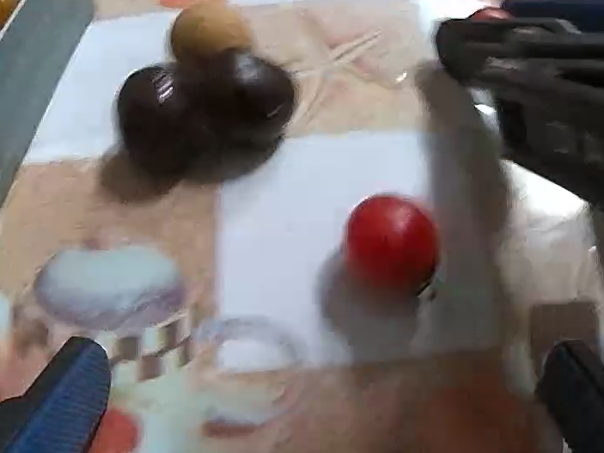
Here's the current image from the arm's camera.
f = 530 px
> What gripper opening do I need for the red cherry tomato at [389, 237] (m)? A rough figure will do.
approximately 0.02 m
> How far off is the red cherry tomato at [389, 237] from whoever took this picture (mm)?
approximately 113 mm
